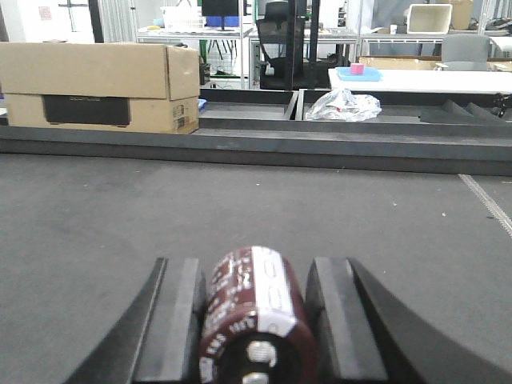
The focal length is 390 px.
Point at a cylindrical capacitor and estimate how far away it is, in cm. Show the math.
Position in the image: (258, 340)
Opposite edges: (206, 315), (306, 315)
Size in pixels = 306 - 206 = 100 px
Physical size ≈ 2.4 cm
Distance = focal length × physical size / size in pixels = 390 × 2.4 / 100 = 9.4 cm
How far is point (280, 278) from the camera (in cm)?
10.4
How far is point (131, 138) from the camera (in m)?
0.977
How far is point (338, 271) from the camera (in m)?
0.103
